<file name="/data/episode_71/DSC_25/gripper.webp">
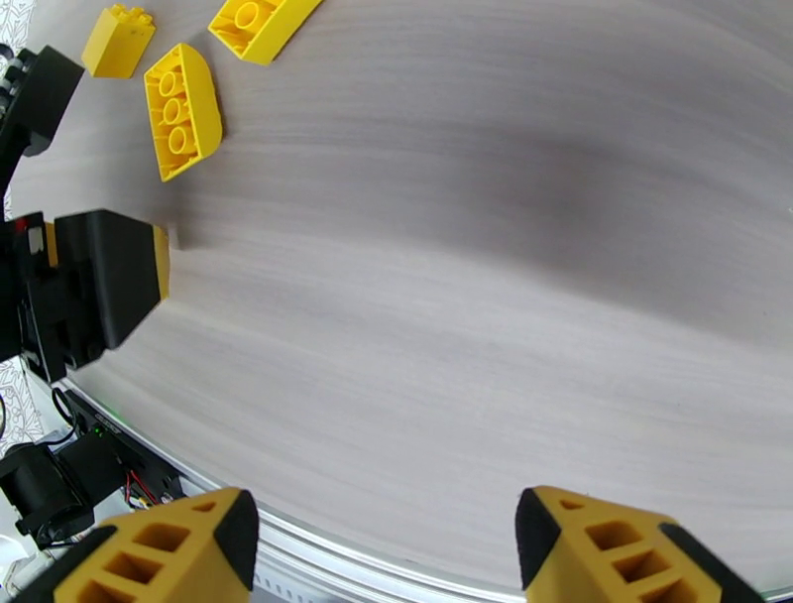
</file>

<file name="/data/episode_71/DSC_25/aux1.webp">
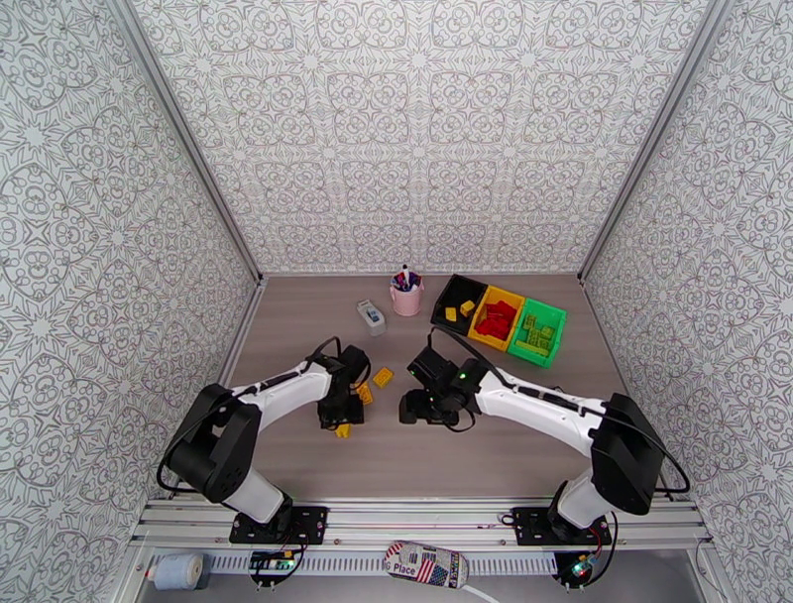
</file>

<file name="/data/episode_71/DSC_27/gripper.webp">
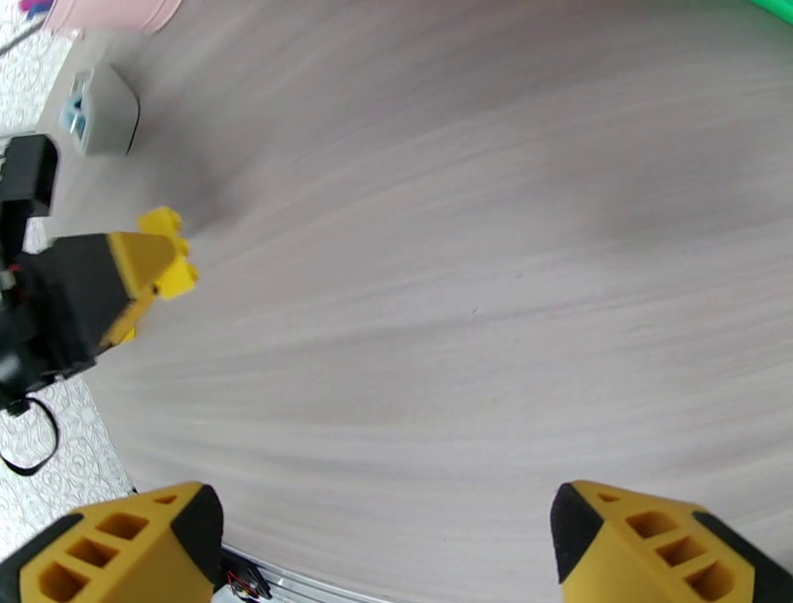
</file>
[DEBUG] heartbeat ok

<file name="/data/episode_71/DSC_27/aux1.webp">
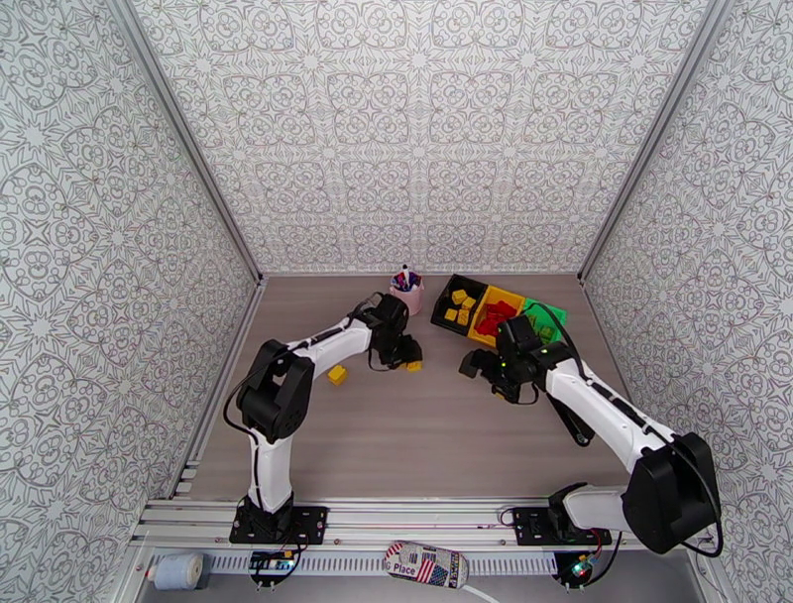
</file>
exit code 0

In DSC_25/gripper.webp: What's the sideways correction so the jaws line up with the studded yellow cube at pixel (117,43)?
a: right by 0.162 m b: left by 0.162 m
b
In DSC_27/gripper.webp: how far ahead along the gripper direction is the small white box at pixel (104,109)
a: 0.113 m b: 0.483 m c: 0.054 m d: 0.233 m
d
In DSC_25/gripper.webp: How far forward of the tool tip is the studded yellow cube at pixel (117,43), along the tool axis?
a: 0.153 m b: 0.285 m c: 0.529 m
a
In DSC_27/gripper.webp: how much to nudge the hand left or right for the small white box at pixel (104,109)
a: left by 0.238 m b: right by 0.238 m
a
